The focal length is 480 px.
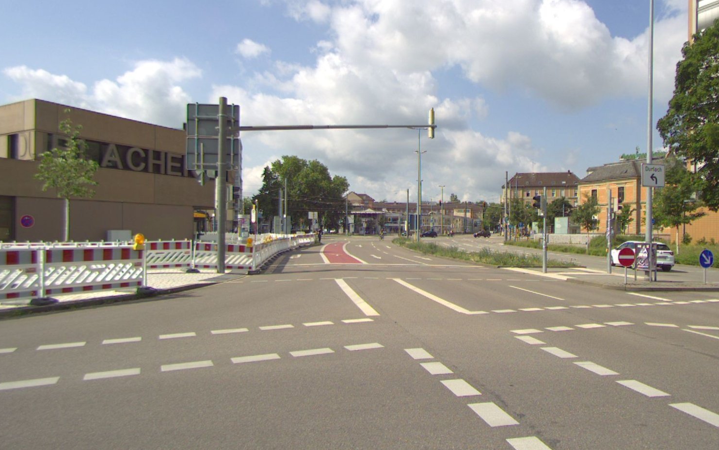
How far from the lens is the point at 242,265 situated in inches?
725

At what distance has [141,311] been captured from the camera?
8.99 metres

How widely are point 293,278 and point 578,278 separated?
942 centimetres

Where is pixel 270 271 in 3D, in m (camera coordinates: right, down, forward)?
(-3.14, 1.61, 17.41)

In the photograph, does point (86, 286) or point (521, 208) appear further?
point (521, 208)

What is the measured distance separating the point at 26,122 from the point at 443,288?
76.6ft

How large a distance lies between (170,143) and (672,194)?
3243 centimetres

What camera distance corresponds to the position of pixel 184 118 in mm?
18241

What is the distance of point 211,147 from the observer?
718 inches

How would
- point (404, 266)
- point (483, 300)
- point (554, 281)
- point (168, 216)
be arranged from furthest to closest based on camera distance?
point (168, 216) → point (404, 266) → point (554, 281) → point (483, 300)

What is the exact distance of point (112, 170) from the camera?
92.2 ft

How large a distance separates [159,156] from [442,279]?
74.1 ft

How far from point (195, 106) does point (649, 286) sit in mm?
16473

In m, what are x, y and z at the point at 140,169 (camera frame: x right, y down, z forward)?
(-13.06, -3.22, 29.74)

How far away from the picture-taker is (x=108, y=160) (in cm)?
2862

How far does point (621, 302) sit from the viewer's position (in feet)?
34.4

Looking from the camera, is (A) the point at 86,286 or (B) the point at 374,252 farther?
(B) the point at 374,252

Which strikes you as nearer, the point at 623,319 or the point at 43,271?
the point at 623,319

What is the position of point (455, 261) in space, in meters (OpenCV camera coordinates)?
(4.83, 1.77, 23.79)

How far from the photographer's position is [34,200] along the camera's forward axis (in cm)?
2483

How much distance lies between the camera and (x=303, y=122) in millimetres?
18274

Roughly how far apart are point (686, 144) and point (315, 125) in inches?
1255

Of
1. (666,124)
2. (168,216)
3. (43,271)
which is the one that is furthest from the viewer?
(666,124)
